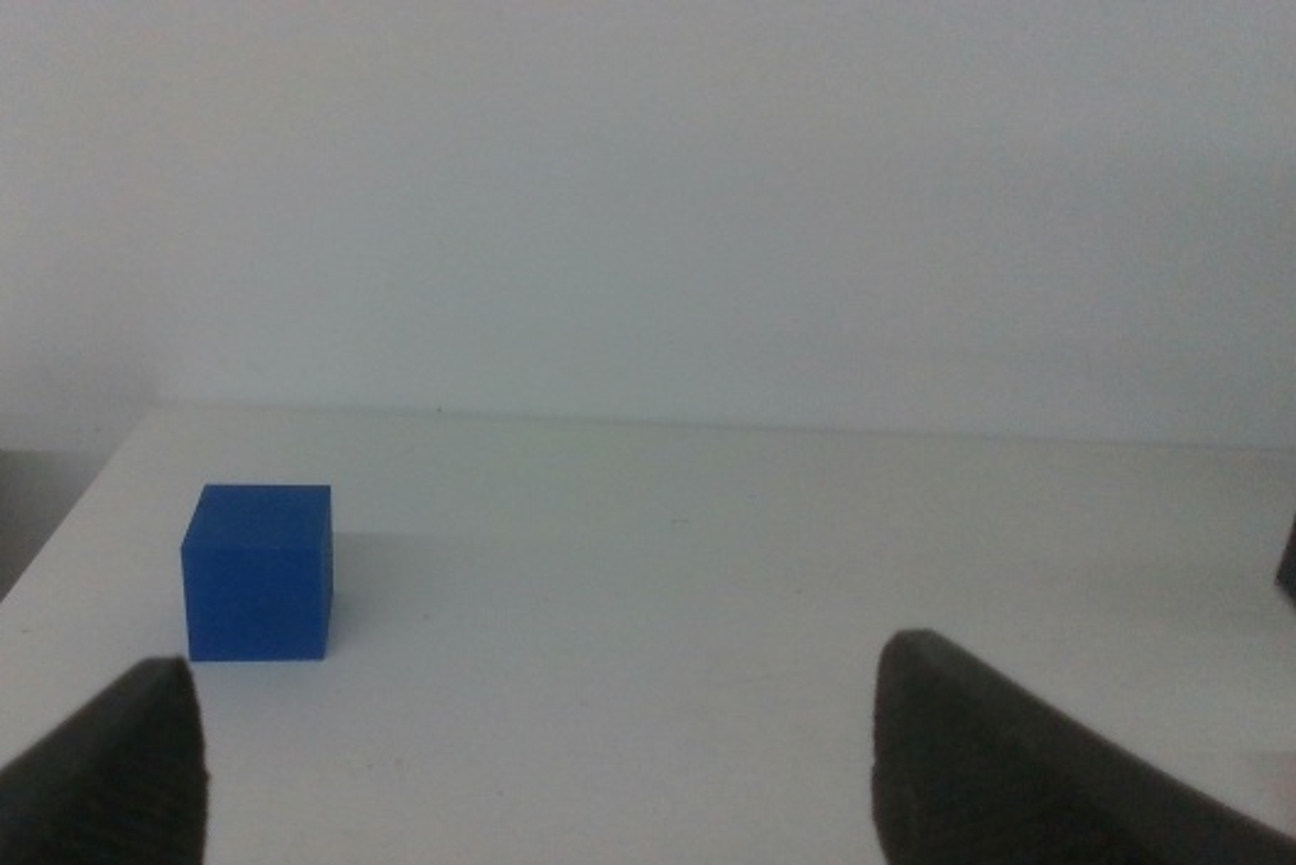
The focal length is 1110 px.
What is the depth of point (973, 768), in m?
0.094
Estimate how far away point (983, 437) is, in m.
0.653
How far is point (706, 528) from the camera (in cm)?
55.4
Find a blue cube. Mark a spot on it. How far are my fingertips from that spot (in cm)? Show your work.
Where the fingertips would meet: at (558, 713), depth ≈ 11.9 cm
Blue cube: at (256, 572), depth ≈ 41.7 cm
Ahead = object depth - fingertip depth = 41.7 - 11.9 = 29.8 cm
Right of the fingertips ≈ -10.4 cm
Down from the fingertips ≈ 1.9 cm
Total distance = sqrt(ahead^2 + right^2 + down^2) = sqrt(29.8^2 + (-10.4)^2 + 1.9^2) = 31.6 cm
